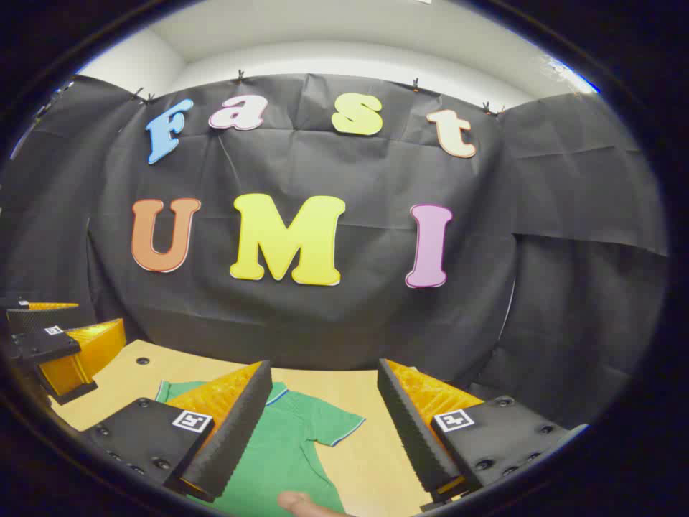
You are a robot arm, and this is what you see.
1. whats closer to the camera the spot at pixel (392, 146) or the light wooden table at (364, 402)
the light wooden table at (364, 402)
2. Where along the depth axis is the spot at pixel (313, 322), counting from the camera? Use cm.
70.5 centimetres
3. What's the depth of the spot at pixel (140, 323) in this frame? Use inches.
22.8 inches
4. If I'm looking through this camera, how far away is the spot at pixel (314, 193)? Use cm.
70.4 centimetres
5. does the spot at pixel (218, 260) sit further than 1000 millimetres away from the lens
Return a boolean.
false
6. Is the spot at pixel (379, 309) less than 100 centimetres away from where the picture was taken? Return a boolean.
true
